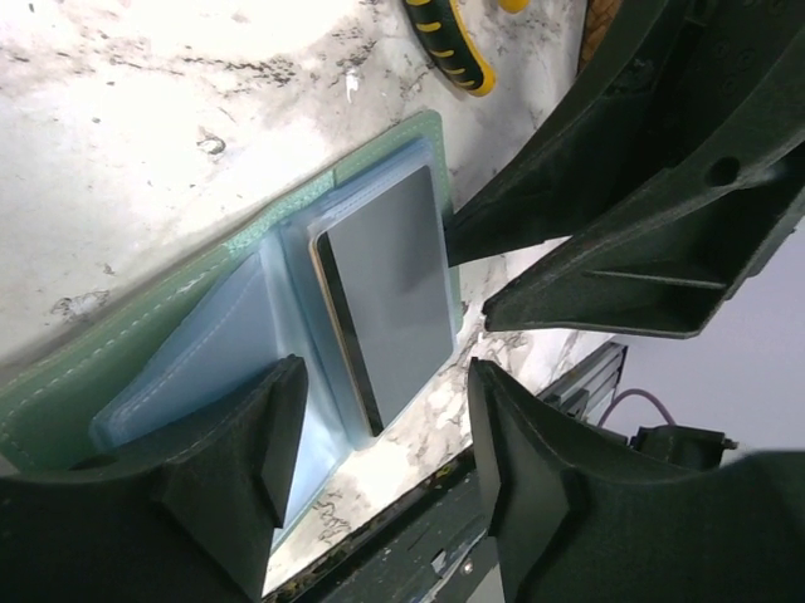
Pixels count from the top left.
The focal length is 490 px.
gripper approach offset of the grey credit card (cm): 3.2
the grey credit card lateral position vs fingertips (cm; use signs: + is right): -0.2
